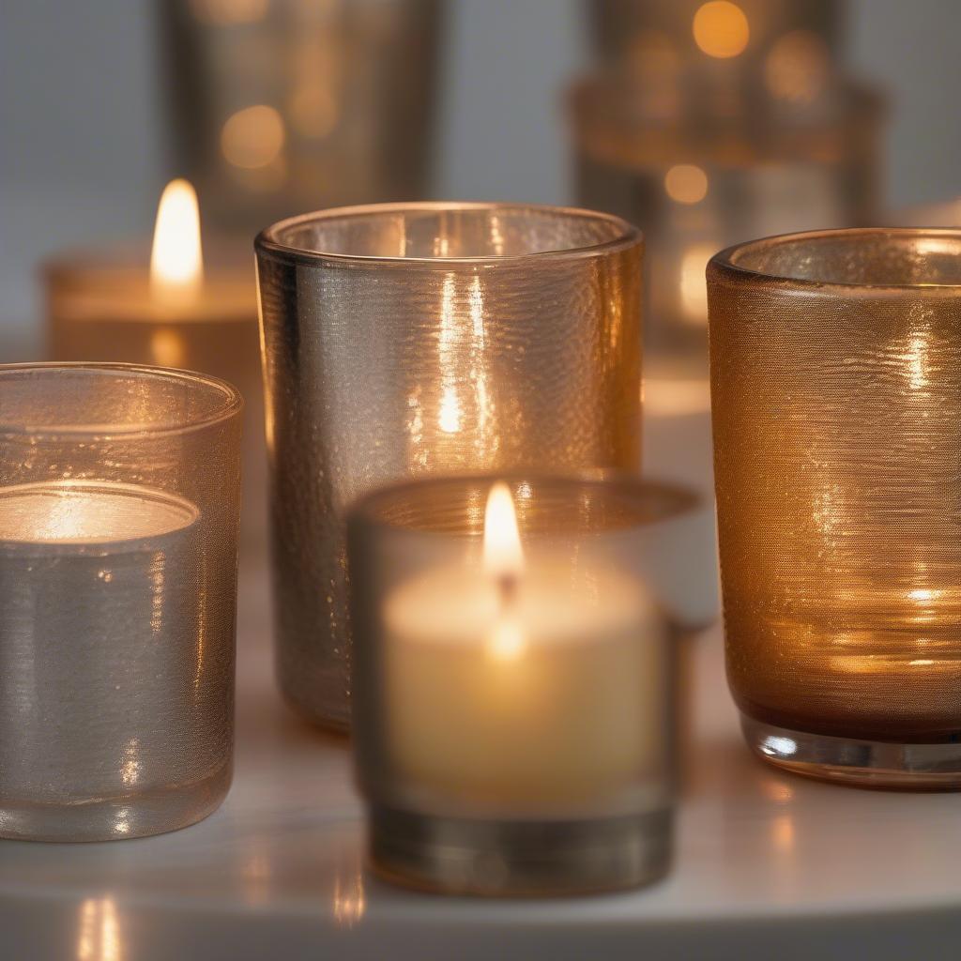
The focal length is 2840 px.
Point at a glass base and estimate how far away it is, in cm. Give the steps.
Pixel: (519, 852)
Endpoints: (372, 852), (669, 855)
Size in pixels = √((669 - 372)² + (855 - 852)²) = 297 px
Real size ≈ 4.8 cm
Depth = focal length · real size / size in pixels = 2840 · 4.8 / 297 = 45.9 cm
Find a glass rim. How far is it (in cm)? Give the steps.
Pixel: (455, 205)
Endpoints: (253, 240), (640, 232)
Size in pixels = √((640 - 253)² + (240 - 232)²) = 387 px
Real size ≈ 7.3 cm
Depth = focal length · real size / size in pixels = 2840 · 7.3 / 387 = 53.6 cm
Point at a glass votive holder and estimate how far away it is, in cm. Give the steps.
Pixel: (430, 379)
Endpoints: (280, 679), (572, 210)
Size in pixels = √((572 - 280)² + (679 - 210)²) = 552 px
Real size ≈ 10.2 cm
Depth = focal length · real size / size in pixels = 2840 · 10.2 / 552 = 52.5 cm
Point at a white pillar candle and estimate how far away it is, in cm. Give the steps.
Pixel: (525, 678)
Endpoints: (387, 633), (663, 730)
Size in pixels = √((663 - 387)² + (730 - 633)²) = 293 px
Real size ≈ 4.6 cm
Depth = focal length · real size / size in pixels = 2840 · 4.6 / 293 = 44.6 cm
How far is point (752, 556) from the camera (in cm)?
50.3
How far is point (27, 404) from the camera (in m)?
0.52
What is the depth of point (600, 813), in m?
0.45
